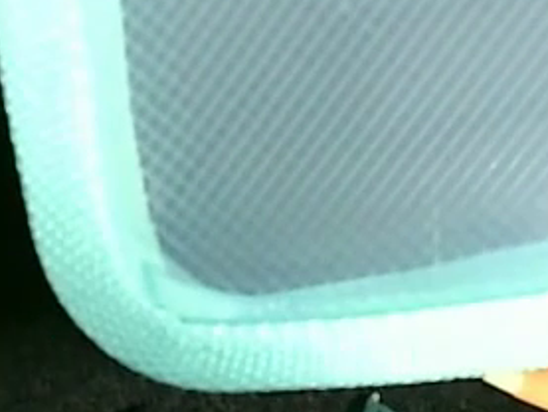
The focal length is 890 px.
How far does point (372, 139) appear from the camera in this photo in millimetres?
145

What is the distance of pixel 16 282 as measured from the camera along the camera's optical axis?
0.151 m

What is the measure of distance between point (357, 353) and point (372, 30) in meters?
0.050

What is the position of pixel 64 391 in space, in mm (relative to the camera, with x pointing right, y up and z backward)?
(-38, -33, -156)

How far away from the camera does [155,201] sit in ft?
0.479

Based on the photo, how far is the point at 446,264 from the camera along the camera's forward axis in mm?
149

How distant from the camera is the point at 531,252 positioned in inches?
5.84

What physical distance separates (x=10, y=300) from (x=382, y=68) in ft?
0.240

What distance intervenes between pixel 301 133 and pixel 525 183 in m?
0.037

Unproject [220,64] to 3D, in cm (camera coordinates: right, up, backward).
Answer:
(-0.8, 2.2, -14.1)

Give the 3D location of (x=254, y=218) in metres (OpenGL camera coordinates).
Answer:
(-0.003, -0.002, -0.147)

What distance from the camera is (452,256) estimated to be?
0.149 m

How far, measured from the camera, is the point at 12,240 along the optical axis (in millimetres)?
149

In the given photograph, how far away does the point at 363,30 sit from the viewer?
141mm

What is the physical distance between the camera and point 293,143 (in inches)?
5.69
